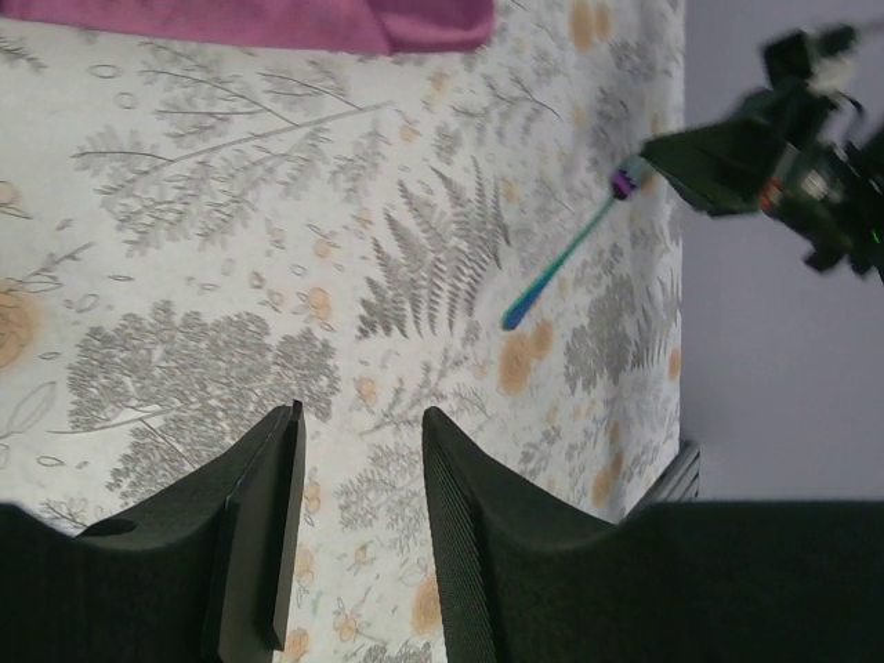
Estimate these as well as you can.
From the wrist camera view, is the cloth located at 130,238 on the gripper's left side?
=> Yes
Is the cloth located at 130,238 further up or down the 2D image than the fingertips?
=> Up
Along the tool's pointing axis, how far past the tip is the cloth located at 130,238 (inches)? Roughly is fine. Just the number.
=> 3
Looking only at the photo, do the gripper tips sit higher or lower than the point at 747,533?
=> Higher
